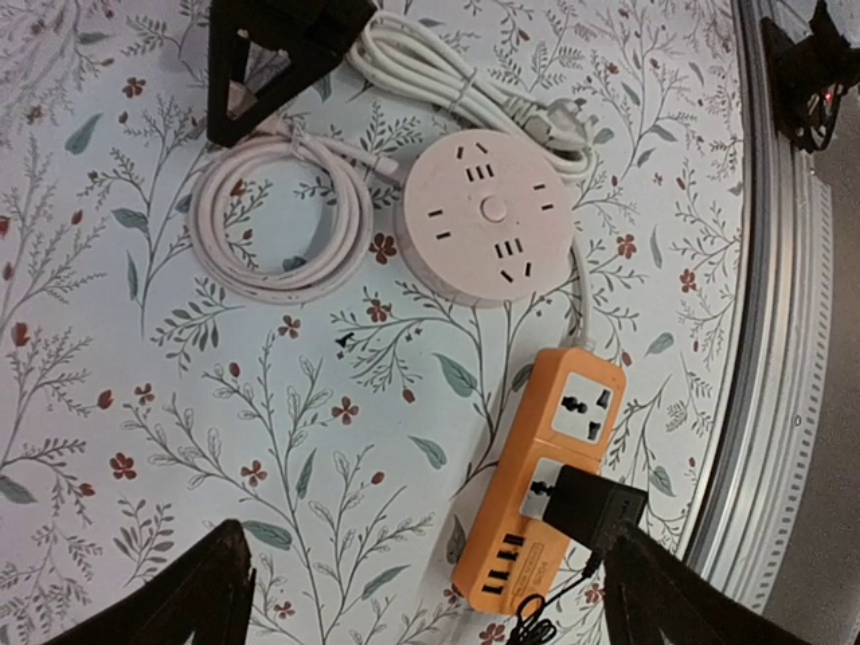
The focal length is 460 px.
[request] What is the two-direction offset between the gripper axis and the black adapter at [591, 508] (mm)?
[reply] 79 millimetres right, 80 millimetres down.
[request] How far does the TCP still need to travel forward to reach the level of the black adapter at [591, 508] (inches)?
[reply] 3 inches.
